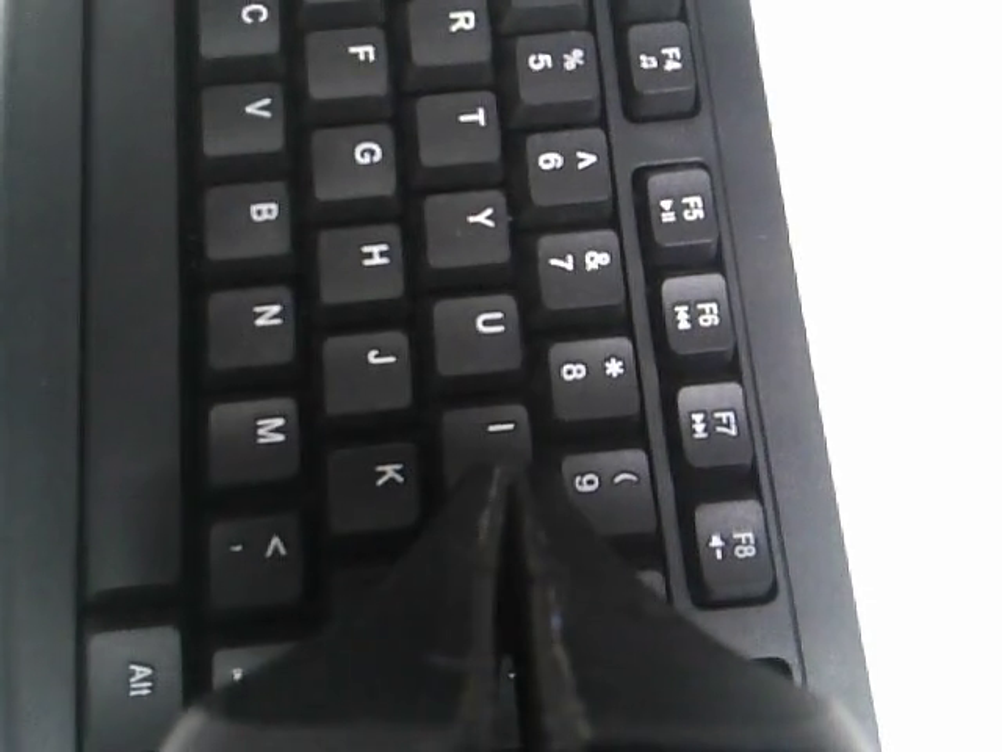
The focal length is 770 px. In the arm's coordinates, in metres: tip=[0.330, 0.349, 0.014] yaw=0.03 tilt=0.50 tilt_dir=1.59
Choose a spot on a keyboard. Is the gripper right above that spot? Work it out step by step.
Keyboard: at (409, 243)
Spot straight below the gripper: (508, 557)
Offset right in the image: about -0.018 m
Offset up in the image: about 0.053 m
Image right, in the arm's axes = (cos(yaw), sin(yaw)) = (cos(0.03), sin(0.03)) = (1.000, 0.030)
Image up, in the arm's axes = (-sin(yaw), cos(yaw)) = (-0.030, 1.000)
Move = offset right * image right + offset up * image up = -0.018 * (1.000, 0.030) + 0.053 * (-0.030, 1.000) = (-0.020, 0.052) m
Goal = tip + move = (0.330, 0.349) + (-0.020, 0.052) = (0.310, 0.401) m
Distance to move = sqrt((-0.020)^2 + 0.052^2) = 0.056 m
Lined up (within 0.02 m)? 0.056 >= 0.02, so no
